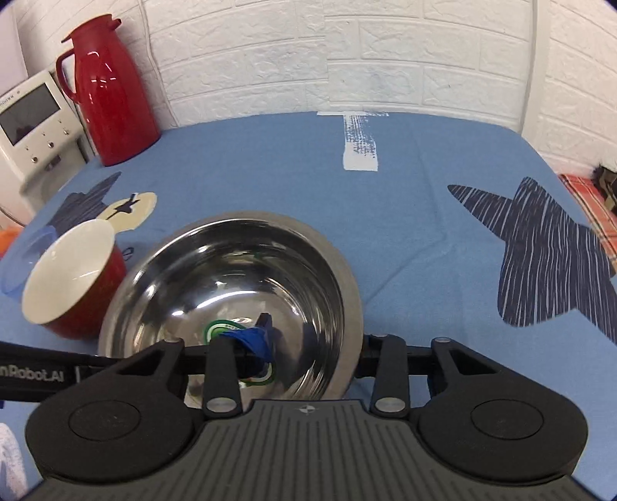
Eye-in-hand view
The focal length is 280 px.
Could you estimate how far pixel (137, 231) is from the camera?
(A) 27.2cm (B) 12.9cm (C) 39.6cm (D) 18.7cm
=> (A) 27.2cm
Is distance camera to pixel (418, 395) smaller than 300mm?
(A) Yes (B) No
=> (A) Yes
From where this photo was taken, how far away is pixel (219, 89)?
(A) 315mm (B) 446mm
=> (B) 446mm
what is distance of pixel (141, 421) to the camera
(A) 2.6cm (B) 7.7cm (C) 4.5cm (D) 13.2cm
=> (C) 4.5cm
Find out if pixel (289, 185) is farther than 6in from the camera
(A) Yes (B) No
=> (A) Yes
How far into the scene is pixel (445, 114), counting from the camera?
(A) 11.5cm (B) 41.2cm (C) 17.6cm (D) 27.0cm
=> (B) 41.2cm
